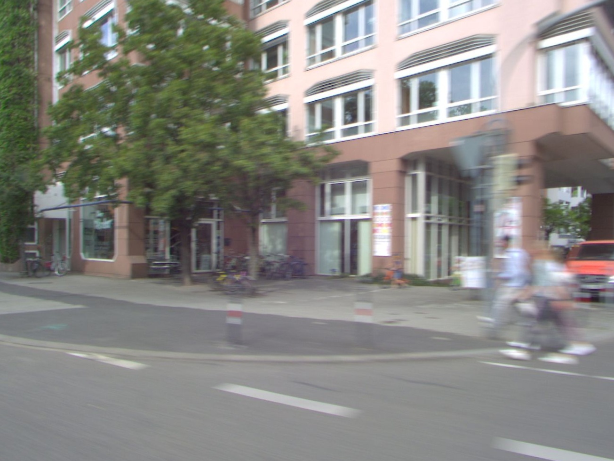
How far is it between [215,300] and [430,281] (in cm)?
921

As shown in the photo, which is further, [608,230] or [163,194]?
[608,230]

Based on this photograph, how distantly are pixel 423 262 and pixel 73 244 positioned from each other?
57.2 ft

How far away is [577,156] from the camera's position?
17986 millimetres

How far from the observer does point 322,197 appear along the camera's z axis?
23.2 metres

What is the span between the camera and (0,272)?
22665mm

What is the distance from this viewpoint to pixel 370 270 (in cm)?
2026

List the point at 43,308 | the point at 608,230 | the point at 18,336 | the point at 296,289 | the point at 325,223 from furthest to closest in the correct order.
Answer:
the point at 608,230 > the point at 325,223 > the point at 296,289 > the point at 43,308 > the point at 18,336

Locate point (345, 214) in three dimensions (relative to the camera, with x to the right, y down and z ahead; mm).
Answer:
(1801, -739, 21900)

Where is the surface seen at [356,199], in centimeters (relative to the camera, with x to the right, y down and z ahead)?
(231, -139, 2158)

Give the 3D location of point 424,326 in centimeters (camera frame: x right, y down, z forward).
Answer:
(229, 180, 894)

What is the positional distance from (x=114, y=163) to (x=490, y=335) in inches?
450

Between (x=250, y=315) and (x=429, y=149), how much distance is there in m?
10.4

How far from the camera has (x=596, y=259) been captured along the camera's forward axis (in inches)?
560

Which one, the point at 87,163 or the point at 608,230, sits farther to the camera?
the point at 608,230

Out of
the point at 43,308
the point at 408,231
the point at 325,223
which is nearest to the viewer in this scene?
the point at 43,308

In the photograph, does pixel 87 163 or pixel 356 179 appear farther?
pixel 356 179

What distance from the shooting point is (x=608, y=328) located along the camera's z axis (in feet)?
30.3

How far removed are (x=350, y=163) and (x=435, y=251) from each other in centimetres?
528

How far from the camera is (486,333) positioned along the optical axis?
833 cm

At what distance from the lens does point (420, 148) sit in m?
17.7

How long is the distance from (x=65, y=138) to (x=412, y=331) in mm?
11876

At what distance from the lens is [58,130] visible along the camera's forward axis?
13.8m
